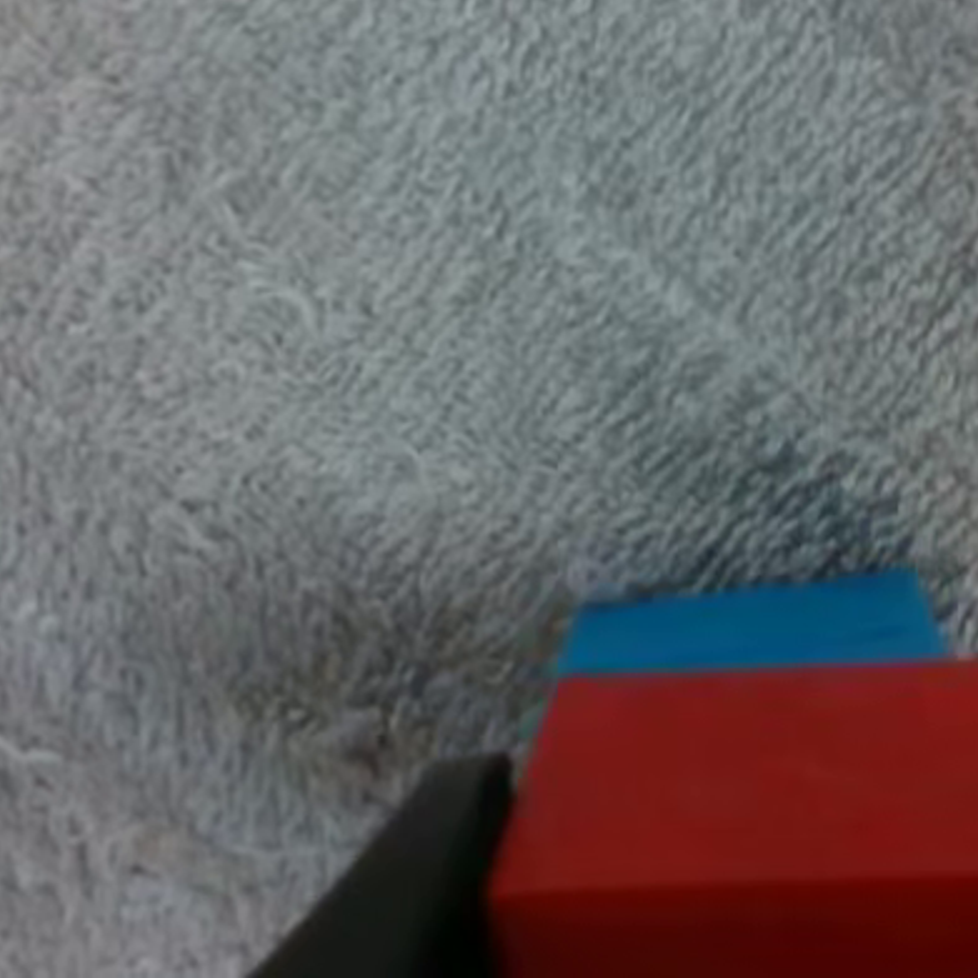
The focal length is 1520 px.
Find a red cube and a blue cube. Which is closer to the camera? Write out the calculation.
Red cube: at (789, 789), depth ≈ 10.1 cm
Blue cube: at (741, 629), depth ≈ 16.5 cm
Comparison: 10.1 < 16.5
Closer: red cube
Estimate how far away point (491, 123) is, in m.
0.172
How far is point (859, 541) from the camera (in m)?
0.178
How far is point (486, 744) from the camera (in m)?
0.178
